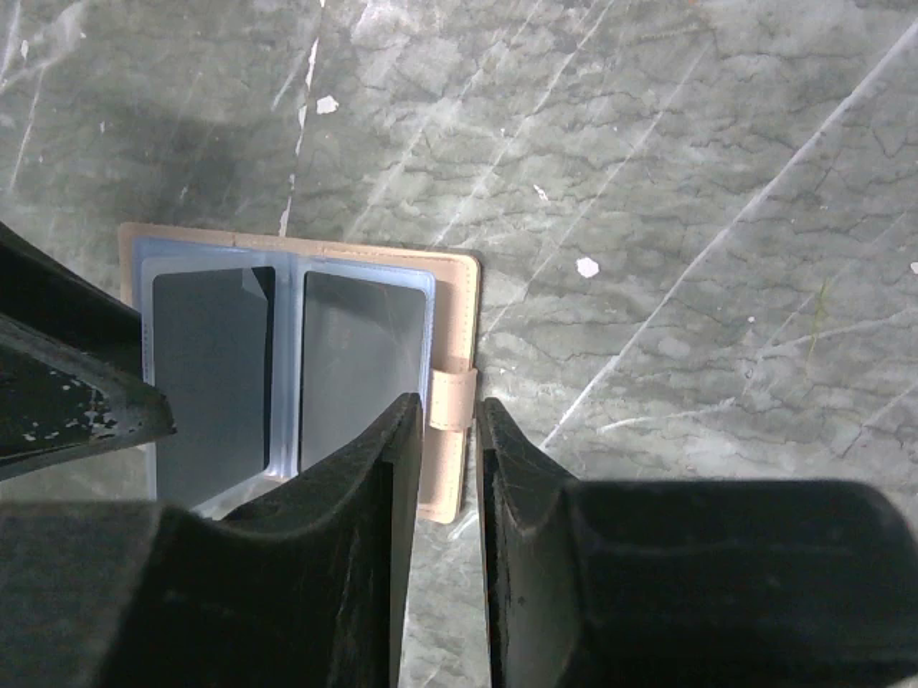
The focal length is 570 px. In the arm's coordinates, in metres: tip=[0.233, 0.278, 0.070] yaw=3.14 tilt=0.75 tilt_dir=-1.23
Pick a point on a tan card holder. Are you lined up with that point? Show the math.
Tan card holder: at (453, 376)
Spot straight below the gripper: (510, 356)
Error right in the picture: about -0.017 m
Error up in the picture: about -0.006 m
Picture right, in the arm's axes = (cos(yaw), sin(yaw)) = (cos(3.14), sin(3.14)) = (-1.000, 0.002)
Picture up, in the arm's axes = (-sin(yaw), cos(yaw)) = (-0.002, -1.000)
Move = error right * picture right + error up * picture up = -0.017 * (-1.000, 0.002) + (-0.006) * (-0.002, -1.000) = (0.017, 0.006) m
New position = tip + move = (0.233, 0.278) + (0.017, 0.006) = (0.250, 0.284) m
Length of the move = sqrt(0.017^2 + 0.006^2) = 0.018 m
Lined up (within 0.02 m)? 0.018 < 0.02, so yes
